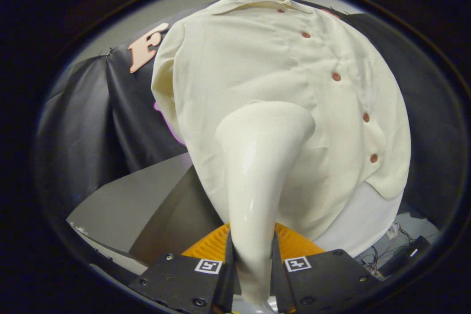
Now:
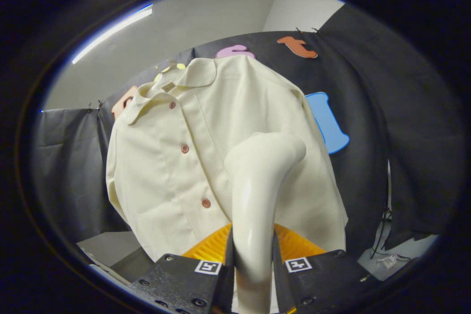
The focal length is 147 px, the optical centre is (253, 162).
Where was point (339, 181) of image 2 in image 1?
hidden
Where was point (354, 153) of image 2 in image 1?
hidden
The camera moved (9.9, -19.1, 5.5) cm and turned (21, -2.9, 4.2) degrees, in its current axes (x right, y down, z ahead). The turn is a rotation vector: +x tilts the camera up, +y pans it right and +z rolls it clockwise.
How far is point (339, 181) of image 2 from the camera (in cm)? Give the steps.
Same point in image 1: hidden, so can't triangulate
Depth by eye ≈ 53.4 cm
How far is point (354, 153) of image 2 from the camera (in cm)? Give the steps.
Same point in image 1: hidden, so can't triangulate
Depth by eye ≈ 53.3 cm
